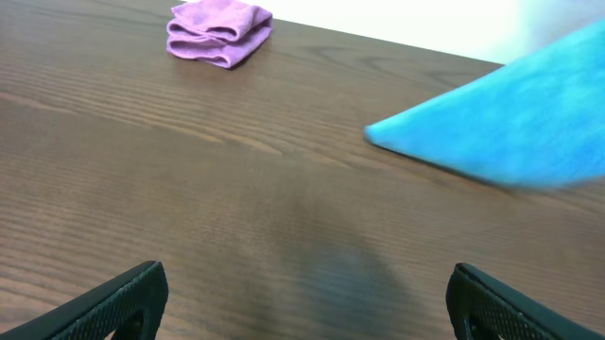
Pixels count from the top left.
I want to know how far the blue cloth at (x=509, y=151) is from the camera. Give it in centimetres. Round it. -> 30 cm
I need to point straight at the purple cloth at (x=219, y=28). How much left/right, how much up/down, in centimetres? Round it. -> 11 cm left and 6 cm up
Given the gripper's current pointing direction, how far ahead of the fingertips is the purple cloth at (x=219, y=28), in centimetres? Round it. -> 37 cm
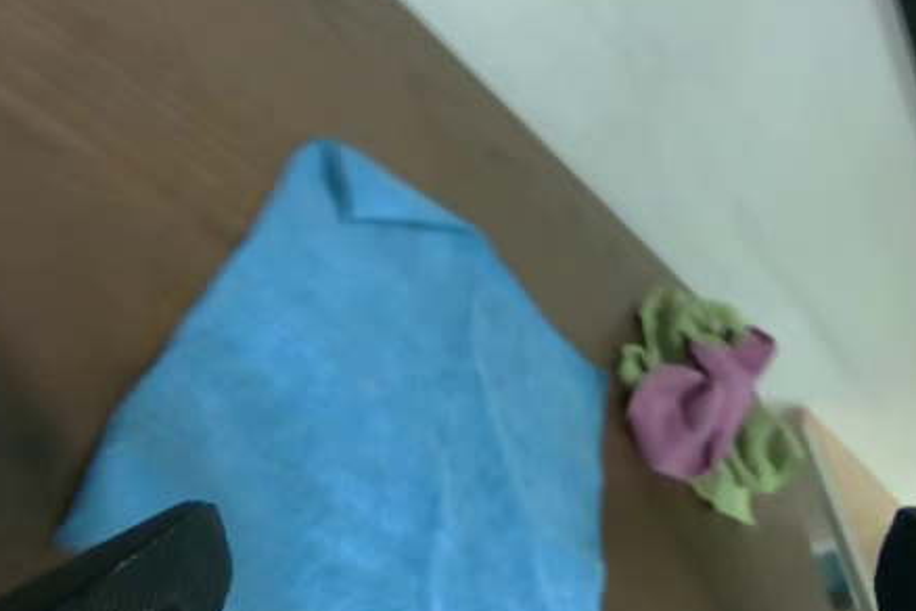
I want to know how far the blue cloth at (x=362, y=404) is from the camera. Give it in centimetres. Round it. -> 33 cm
